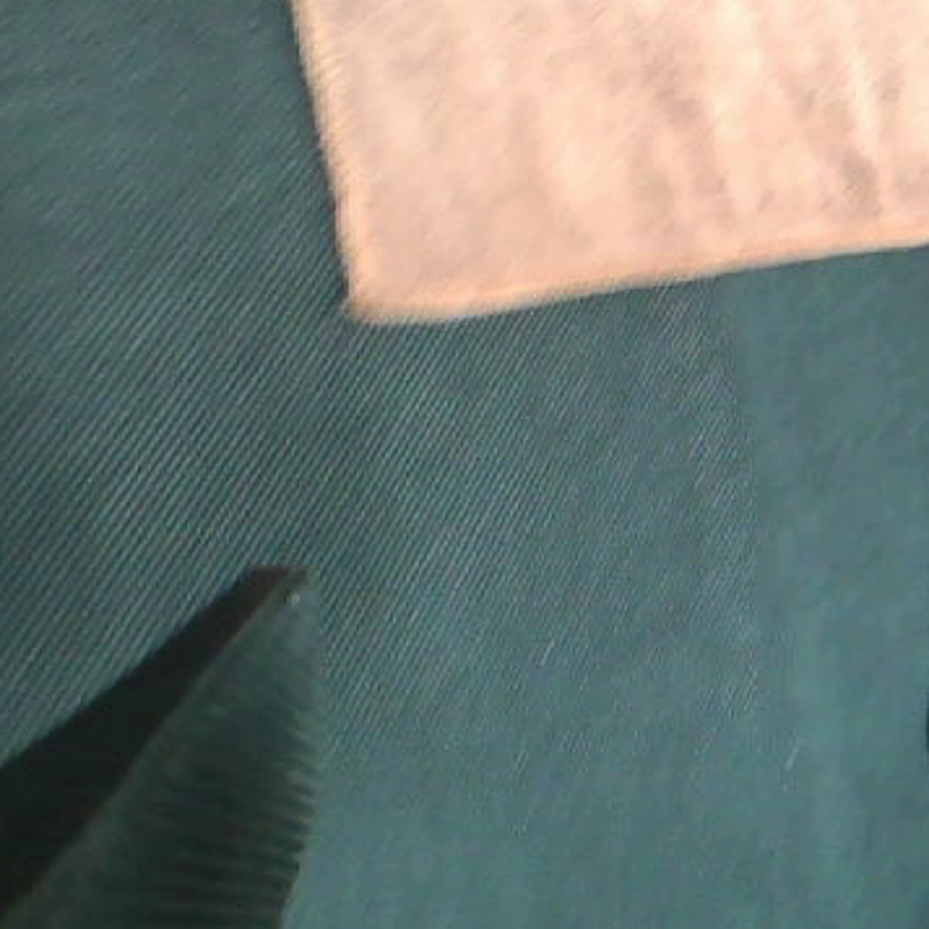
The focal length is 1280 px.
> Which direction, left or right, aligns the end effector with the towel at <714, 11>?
Should be right.
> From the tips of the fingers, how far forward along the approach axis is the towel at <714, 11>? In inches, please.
9.9 inches.
